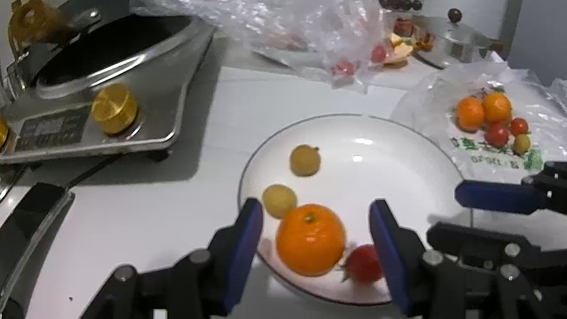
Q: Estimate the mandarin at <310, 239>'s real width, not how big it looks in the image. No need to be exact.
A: 4 cm
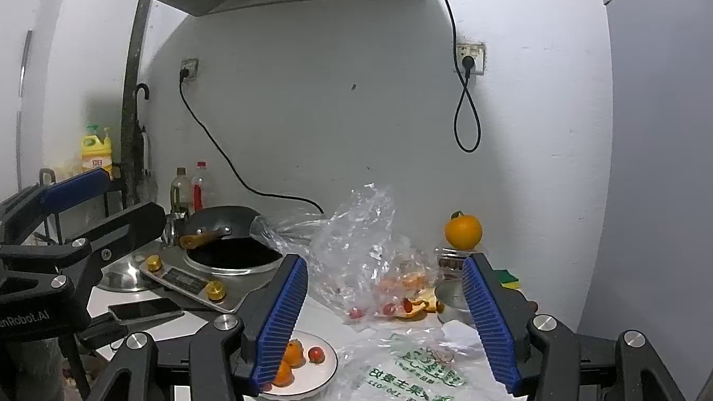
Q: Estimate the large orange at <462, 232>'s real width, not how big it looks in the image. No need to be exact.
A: 10 cm
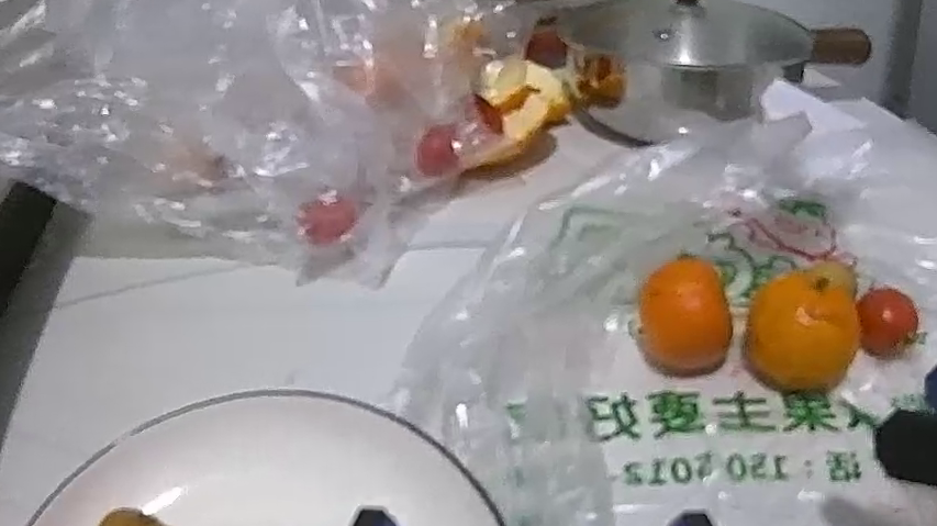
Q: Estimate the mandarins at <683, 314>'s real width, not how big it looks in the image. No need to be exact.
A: 4 cm
